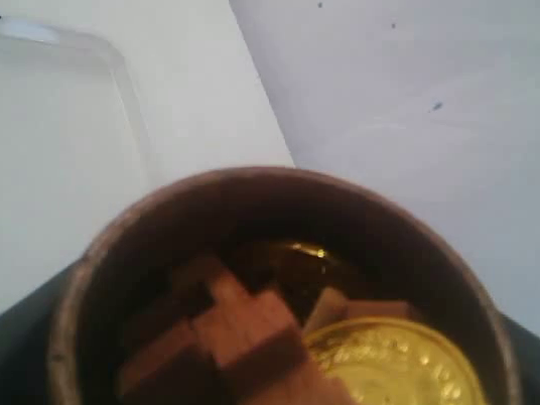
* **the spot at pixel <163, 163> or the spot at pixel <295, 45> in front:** the spot at pixel <163, 163>
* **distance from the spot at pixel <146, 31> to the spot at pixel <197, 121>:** 3.7 inches
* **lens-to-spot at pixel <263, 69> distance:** 25.0 inches
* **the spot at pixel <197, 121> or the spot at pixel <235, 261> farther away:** the spot at pixel <197, 121>
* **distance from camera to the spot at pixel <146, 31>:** 17.8 inches
